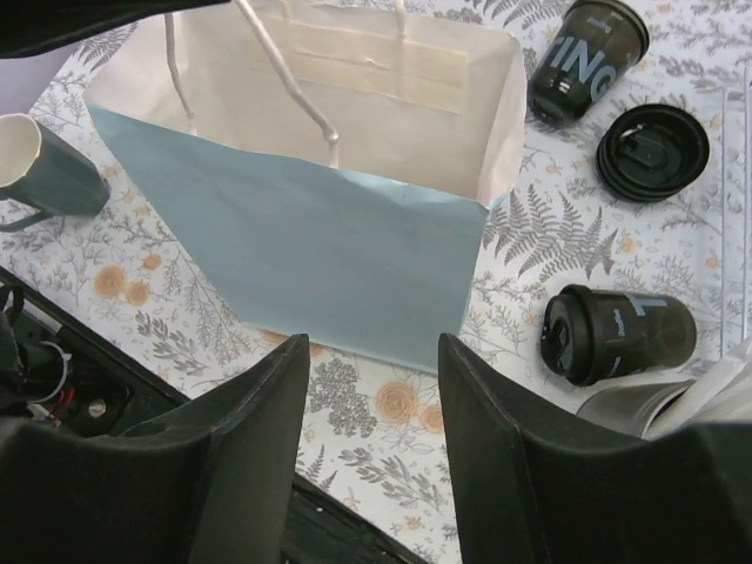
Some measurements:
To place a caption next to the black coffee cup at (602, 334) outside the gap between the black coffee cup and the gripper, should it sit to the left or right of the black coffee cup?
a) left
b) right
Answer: b
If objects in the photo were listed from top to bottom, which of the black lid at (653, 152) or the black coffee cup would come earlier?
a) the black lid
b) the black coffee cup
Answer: a
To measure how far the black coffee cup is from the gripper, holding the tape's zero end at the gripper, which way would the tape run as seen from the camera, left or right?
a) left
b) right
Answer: b
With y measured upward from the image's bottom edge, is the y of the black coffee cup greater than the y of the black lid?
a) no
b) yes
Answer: a
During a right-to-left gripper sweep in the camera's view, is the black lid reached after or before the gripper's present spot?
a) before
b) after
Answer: a
